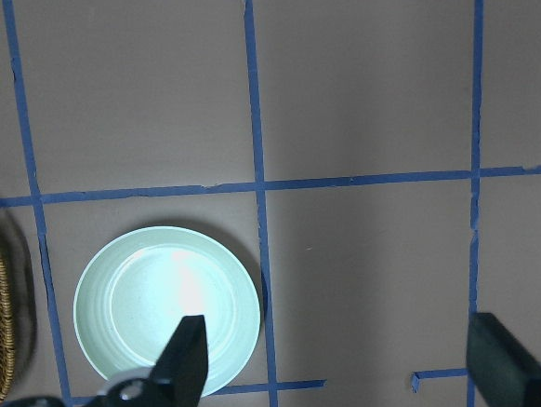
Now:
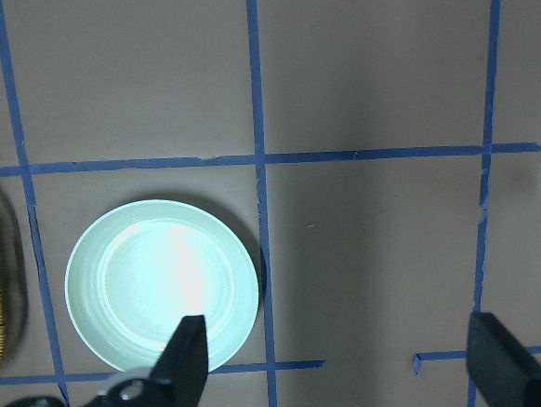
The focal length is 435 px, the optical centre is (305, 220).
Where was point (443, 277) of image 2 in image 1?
[438, 296]
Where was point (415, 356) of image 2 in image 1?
[414, 374]
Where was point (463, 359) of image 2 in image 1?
[461, 377]
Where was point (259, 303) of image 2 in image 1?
[261, 324]
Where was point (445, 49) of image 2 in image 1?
[433, 81]
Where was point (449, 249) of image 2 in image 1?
[443, 269]
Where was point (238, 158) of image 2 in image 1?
[239, 186]
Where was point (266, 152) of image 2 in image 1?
[266, 179]
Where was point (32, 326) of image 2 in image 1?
[40, 350]
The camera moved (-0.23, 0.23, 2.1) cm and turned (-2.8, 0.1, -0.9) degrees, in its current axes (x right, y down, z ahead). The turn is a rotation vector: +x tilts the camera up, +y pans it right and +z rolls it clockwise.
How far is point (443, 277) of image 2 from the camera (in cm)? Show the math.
Same point in image 1: (438, 296)
Lens distortion: small
With the camera's turn undone = (438, 296) rotated by (2.8, -0.1, 0.9) degrees = (435, 276)
Parallax in x = 435 - 443 = -8 px, too small to triangulate
Estimated depth ≈ 49.1 cm
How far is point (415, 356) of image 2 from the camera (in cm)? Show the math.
Same point in image 1: (414, 374)
Lens distortion: small
With the camera's turn undone = (414, 374) rotated by (2.8, -0.1, 0.9) degrees = (409, 352)
Parallax in x = 409 - 415 = -6 px, too small to triangulate
Estimated depth ≈ 50.9 cm
